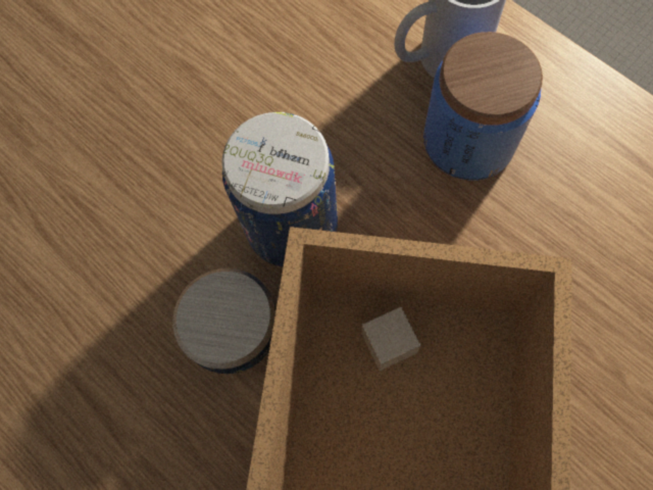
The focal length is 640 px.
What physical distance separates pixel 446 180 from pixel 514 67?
0.420ft

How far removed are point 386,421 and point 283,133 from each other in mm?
246

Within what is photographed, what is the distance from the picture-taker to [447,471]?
512 millimetres

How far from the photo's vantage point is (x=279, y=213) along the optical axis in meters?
0.469

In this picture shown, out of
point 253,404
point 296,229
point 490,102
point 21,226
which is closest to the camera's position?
point 296,229

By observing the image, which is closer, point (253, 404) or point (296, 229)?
point (296, 229)

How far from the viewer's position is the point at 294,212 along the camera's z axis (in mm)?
470

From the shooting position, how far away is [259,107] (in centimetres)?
63.7

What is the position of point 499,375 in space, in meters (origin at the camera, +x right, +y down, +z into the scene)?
(0.145, 0.109, 0.536)

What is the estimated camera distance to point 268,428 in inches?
16.39

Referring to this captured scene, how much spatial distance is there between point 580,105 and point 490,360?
27.2cm

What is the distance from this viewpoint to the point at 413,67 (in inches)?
25.42

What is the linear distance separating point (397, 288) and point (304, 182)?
0.131 m

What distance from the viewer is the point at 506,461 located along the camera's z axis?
1.681 feet

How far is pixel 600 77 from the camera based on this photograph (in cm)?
63.3

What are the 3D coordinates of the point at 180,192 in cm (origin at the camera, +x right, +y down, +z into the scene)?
(-13.7, -4.9, 60.9)

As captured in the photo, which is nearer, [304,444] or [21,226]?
[304,444]
